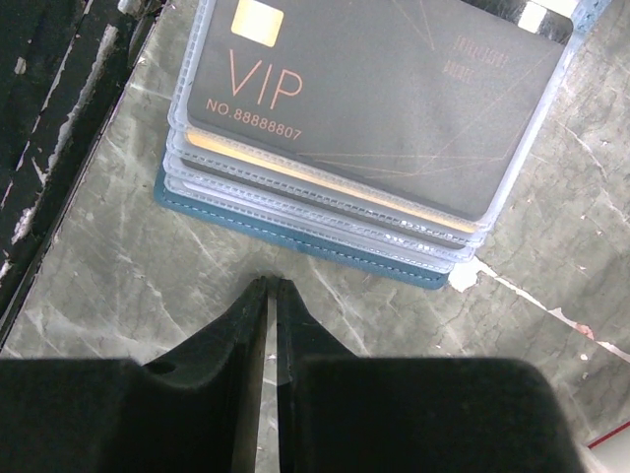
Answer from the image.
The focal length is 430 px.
Query: Could you estimate how far the dark grey credit card at (374,99) is from the camera, in centimeters? Leave out the unit.
Result: 11.1
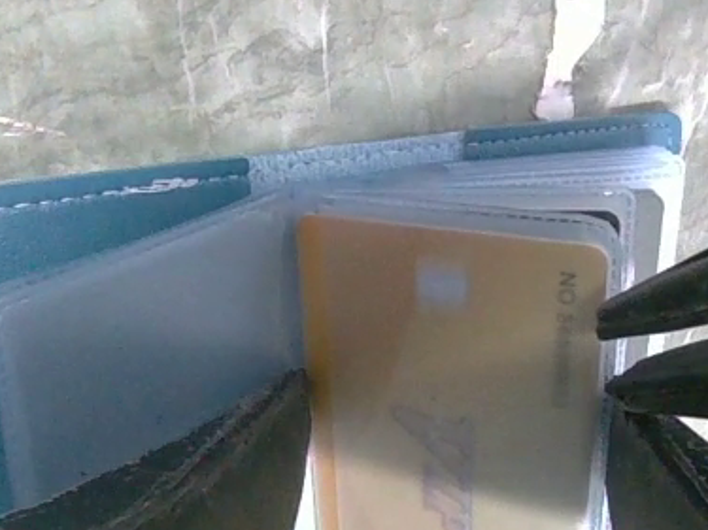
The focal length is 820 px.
Query: Could you estimate how far the spot at (625,391) is from the camera, in centimeters? Leave out the unit.
Result: 11.6
